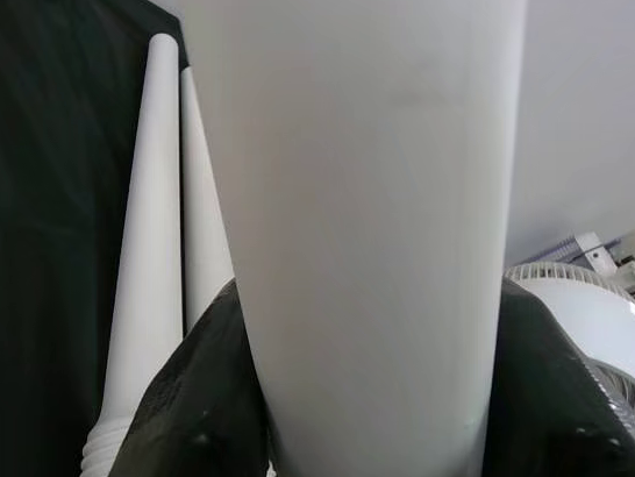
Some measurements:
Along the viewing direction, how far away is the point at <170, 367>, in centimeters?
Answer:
About 6.5cm.
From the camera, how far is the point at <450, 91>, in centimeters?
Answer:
Somewhere near 5.1cm.
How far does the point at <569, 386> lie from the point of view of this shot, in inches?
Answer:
It's 2.1in away.
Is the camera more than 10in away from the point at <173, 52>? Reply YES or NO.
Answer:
YES
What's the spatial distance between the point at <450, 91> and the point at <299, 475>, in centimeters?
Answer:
Approximately 5.4cm.
